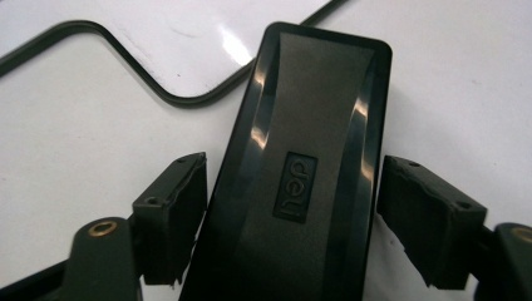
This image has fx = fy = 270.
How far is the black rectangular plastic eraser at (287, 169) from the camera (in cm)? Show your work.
Real size ≈ 4.8 cm
Edge pixels: (225, 160), (375, 183)
Apparent size = √((375 − 225)² + (183 − 160)²) = 152 px
Depth = focal length × real size ÷ apparent size = 270 × 4.8 ÷ 152 = 8.5 cm
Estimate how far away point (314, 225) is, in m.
0.082
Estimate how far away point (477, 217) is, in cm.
6.0
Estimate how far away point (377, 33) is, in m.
0.136
